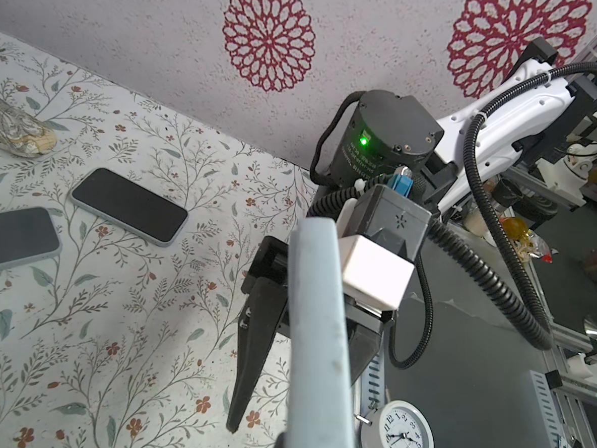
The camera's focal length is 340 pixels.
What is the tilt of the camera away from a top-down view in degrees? 46 deg
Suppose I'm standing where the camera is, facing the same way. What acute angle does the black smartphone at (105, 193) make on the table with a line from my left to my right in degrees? 18 deg
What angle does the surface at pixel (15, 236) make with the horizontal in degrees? 2 deg
